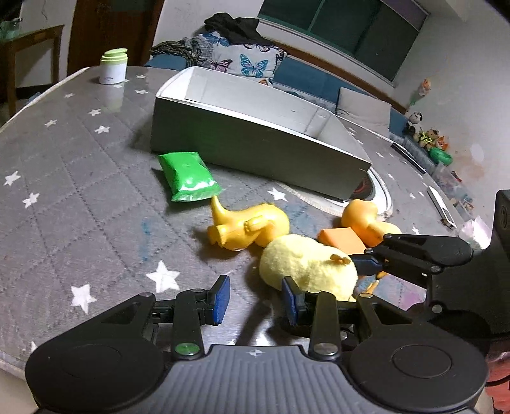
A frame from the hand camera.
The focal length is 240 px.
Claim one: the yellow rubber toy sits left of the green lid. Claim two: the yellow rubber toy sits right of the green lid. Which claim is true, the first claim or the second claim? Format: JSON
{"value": "the second claim"}
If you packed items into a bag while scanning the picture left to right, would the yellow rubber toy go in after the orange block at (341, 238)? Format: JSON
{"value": "no"}
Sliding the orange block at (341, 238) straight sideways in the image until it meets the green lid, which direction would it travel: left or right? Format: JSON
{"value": "left"}
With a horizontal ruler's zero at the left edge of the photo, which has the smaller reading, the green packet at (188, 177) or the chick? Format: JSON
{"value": "the green packet"}
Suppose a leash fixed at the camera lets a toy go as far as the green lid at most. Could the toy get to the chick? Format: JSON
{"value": "yes"}
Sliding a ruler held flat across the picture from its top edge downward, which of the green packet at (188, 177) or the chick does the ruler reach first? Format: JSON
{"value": "the green packet"}
